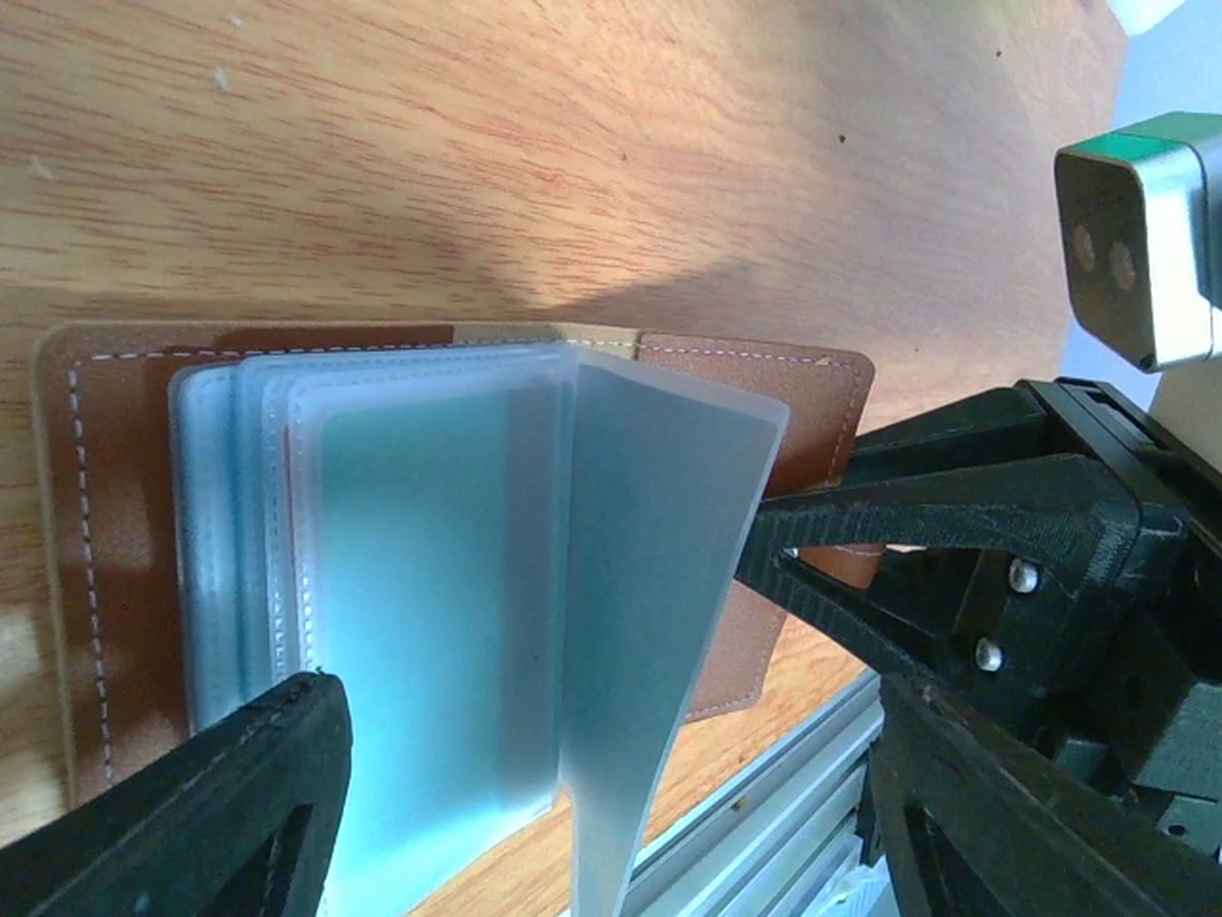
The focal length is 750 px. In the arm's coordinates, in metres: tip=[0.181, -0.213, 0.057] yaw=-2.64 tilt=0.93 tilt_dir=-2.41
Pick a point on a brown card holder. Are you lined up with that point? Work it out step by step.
Brown card holder: at (104, 377)
Spot straight below the gripper: (420, 627)
Gap right in the image ≈ -0.034 m
Gap up in the image ≈ 0.042 m
Image right, in the arm's axes = (cos(yaw), sin(yaw)) = (cos(-2.64), sin(-2.64)) = (-0.877, -0.481)
Image up, in the arm's axes = (-sin(yaw), cos(yaw)) = (0.481, -0.877)
Move = gap right · image right + gap up · image up = -0.034 · (-0.877, -0.481) + 0.042 · (0.481, -0.877) = (0.050, -0.020) m
New position = tip + move = (0.181, -0.213) + (0.050, -0.020) = (0.231, -0.233) m
Length of the move = √(0.050² + (-0.020)²) = 0.054 m
Lined up (within 0.02 m)? 0.054 ≥ 0.02, so no
